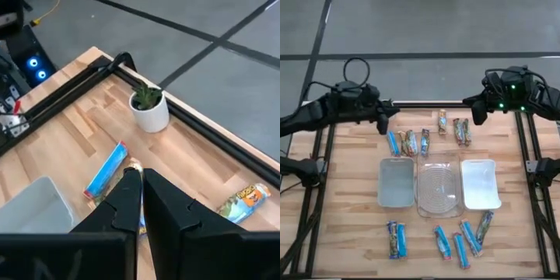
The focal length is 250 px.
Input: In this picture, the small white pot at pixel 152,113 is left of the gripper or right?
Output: right
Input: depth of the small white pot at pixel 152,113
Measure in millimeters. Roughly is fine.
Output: 517 mm
